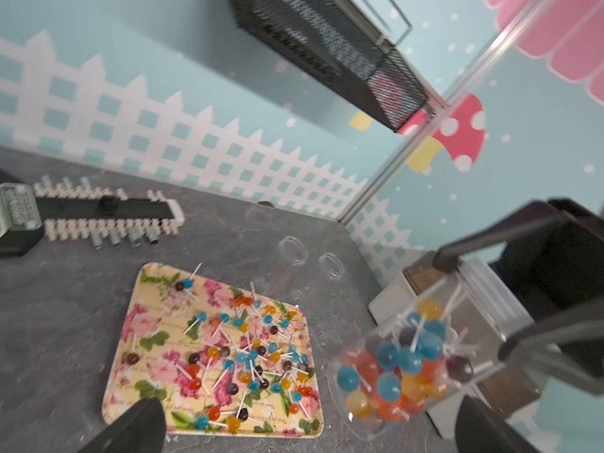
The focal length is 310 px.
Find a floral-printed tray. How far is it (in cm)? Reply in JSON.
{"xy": [155, 347], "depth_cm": 38.9}
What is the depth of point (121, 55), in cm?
46.4
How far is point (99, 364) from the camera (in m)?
0.345
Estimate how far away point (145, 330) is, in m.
0.395
